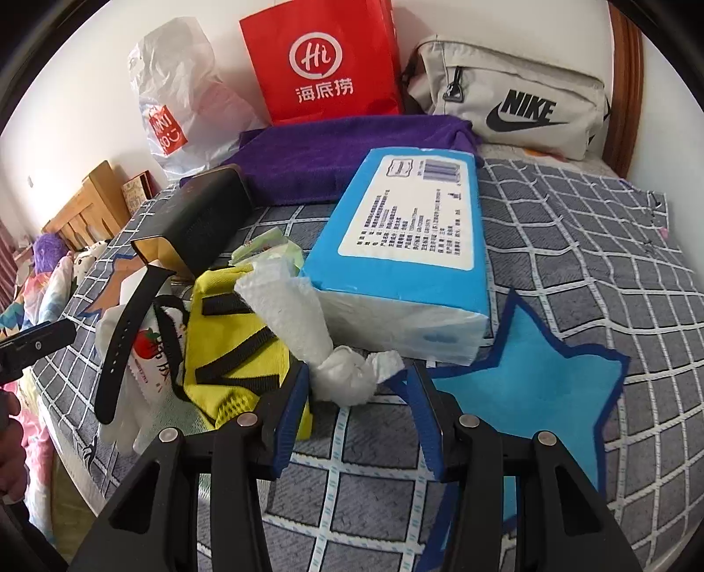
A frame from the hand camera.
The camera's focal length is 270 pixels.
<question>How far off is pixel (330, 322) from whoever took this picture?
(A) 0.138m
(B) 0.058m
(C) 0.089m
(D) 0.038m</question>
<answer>A</answer>
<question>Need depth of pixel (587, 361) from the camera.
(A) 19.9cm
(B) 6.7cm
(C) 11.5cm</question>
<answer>C</answer>
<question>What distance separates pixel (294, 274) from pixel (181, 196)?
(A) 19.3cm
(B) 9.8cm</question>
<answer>A</answer>
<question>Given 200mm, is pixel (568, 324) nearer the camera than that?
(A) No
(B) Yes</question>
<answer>B</answer>
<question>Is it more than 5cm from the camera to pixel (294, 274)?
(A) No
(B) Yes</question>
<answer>B</answer>
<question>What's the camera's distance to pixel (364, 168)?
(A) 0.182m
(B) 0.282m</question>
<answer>A</answer>
